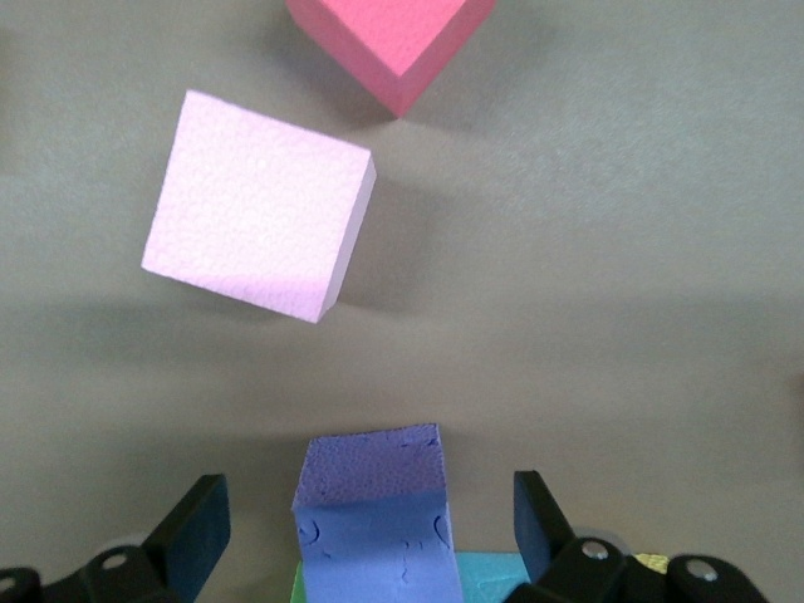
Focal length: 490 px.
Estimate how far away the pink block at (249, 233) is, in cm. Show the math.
Actual size ≈ 5.6 cm
Endpoints: (230, 295), (285, 123)
Size in pixels = √((285 − 230)² + (295 − 123)²) = 181 px
Depth = focal length × actual size ÷ size in pixels = 490 × 5.6 ÷ 181 = 15.2 cm
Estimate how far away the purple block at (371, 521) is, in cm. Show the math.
Actual size ≈ 5.4 cm
Endpoints: (298, 531), (449, 512)
Size in pixels = √((449 − 298)² + (531 − 512)²) = 152 px
Depth = focal length × actual size ÷ size in pixels = 490 × 5.4 ÷ 152 = 17.4 cm
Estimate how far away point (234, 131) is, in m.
0.148
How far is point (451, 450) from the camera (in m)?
0.232
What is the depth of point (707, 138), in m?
0.216
